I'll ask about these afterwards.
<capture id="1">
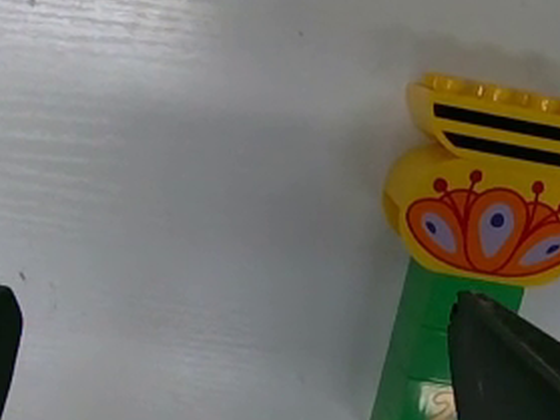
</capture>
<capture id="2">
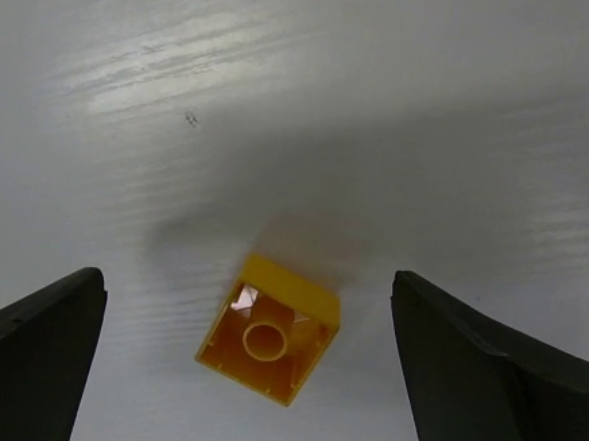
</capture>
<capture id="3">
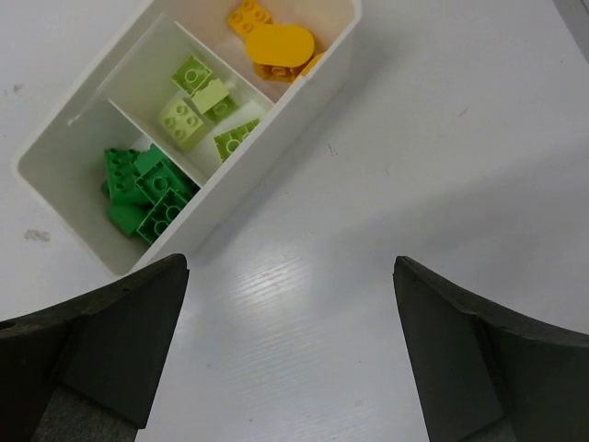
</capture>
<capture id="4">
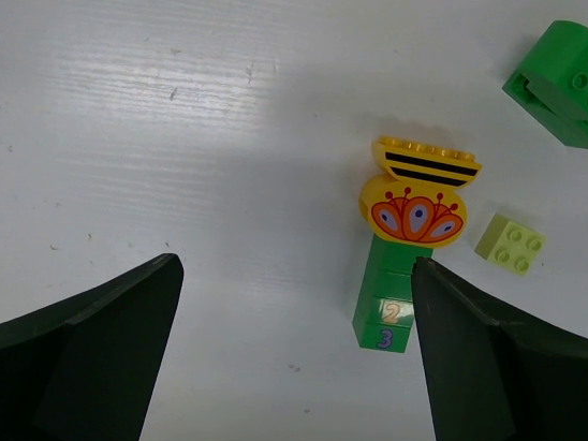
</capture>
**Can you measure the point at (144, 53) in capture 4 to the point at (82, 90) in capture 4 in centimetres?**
4.6 cm

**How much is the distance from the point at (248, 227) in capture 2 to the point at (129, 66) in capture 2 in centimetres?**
5.9 cm

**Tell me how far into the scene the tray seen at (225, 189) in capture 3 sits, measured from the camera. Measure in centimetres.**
28.0 cm

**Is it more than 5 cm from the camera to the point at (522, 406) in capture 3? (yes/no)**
yes

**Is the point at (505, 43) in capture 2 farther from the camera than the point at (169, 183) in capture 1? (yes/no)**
no

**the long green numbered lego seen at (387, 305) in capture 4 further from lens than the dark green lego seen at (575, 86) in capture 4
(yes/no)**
yes

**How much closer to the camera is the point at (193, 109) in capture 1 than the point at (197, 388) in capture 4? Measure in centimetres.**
4.7 cm

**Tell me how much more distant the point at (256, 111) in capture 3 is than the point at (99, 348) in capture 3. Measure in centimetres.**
25.6 cm

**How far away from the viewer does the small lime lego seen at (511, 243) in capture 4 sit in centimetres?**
27.9 cm

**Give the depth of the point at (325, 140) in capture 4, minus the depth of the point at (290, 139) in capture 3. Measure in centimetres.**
-4.9 cm

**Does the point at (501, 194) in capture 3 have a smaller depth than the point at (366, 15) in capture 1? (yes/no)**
no

